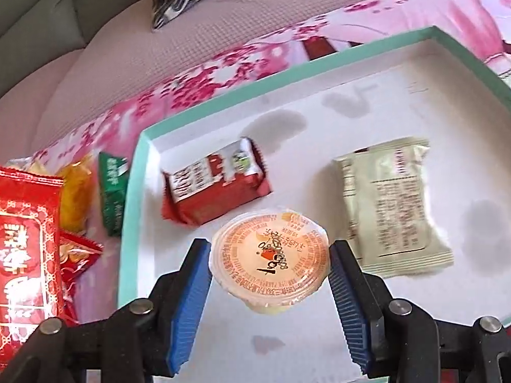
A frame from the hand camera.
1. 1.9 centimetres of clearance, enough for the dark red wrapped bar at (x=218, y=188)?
no
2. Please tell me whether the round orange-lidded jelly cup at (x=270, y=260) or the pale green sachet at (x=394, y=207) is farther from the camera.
the pale green sachet
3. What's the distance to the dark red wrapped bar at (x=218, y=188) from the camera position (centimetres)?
~20.4 centimetres
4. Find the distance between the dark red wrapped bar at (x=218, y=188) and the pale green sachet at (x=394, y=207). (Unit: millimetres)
~111 millimetres
